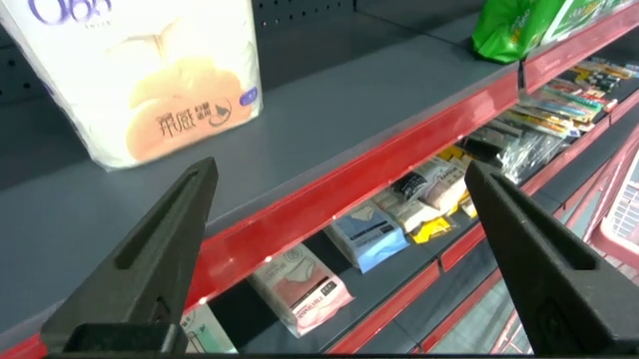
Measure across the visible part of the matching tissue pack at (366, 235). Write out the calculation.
True size ≈ 12.5 cm
Endpoints: (342, 251), (392, 220)
Size in the image = √((392 − 342)² + (251 − 220)²) = 59 px
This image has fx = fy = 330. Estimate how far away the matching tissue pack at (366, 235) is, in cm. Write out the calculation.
Distance = focal length × true size ÷ size in the image = 330 × 12.5 ÷ 59 = 69.9 cm
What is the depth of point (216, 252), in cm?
23.4
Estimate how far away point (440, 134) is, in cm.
34.4
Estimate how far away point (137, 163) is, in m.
0.278
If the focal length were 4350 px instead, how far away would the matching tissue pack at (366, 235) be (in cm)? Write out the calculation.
Distance = focal length × true size ÷ size in the image = 4350 × 12.5 ÷ 59 = 921.6 cm
